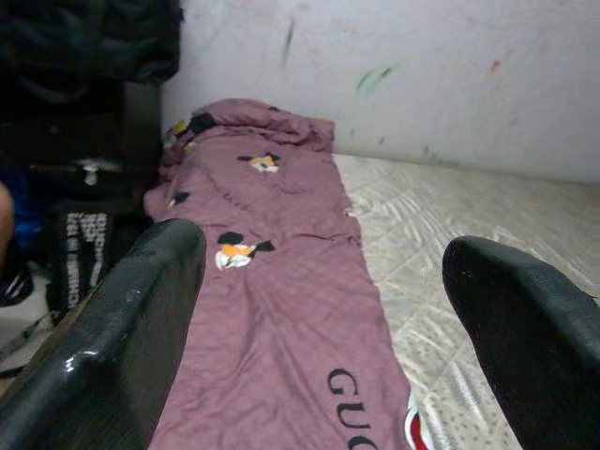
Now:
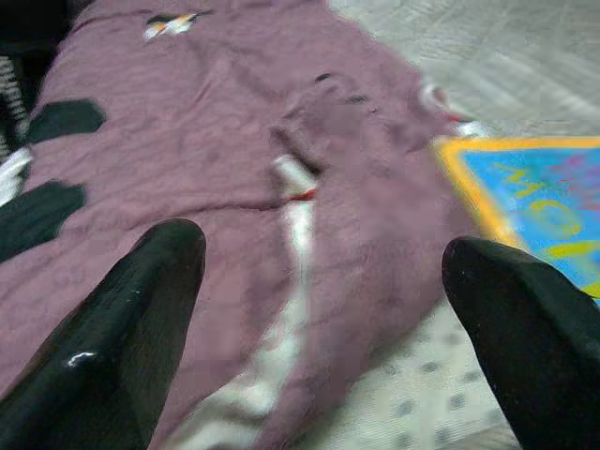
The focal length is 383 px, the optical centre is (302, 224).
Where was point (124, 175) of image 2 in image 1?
out of view
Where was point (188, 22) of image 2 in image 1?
[249, 252]
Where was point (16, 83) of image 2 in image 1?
[104, 235]
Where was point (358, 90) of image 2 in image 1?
[359, 395]
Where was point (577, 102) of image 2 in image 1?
hidden
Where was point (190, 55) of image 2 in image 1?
[243, 306]
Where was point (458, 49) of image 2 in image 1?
[455, 328]
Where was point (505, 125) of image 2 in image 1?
out of view
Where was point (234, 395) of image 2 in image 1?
out of view
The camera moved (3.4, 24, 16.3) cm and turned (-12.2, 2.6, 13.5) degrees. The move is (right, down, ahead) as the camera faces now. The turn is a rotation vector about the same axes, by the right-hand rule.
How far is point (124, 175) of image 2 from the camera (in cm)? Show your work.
Match in image 1: out of view, so can't triangulate
Depth by eye ~ 28.7 cm
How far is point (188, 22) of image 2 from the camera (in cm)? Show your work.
Match in image 1: (249, 252)
Lens distortion: small
Without the rotation = (249, 252) rotated by (12.2, -2.6, -13.5) degrees = (229, 185)
Disparity in y = 185 - 22 = 163 px
Pixels from centre = 185 - 224 = -39 px
Depth = (focal length * move down - pixels from centre * move ahead) / disparity = (383 * 24 - (-39) * 16.3) / 163 = (9192 - (-635.7)) / 163 = 9827.7 / 163 = 60.3 cm
